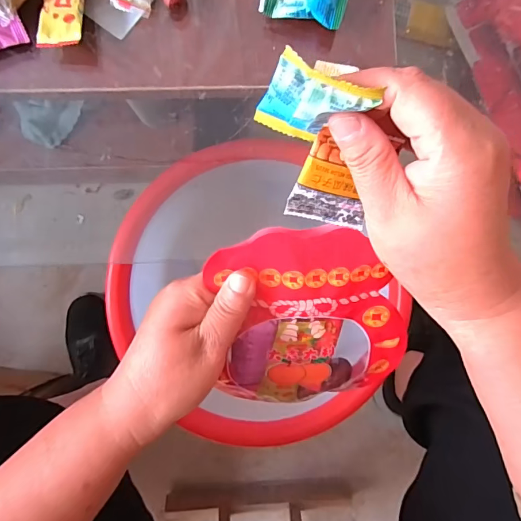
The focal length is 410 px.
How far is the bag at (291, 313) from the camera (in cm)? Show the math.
Edge pixels: (202, 280), (392, 280)
Actual span ≈ 13.6 cm
Apparent span = 392 - 202 = 190 px
Depth = focal length * actual span / apparent span = 410 * 13.6 / 190 = 29.3 cm
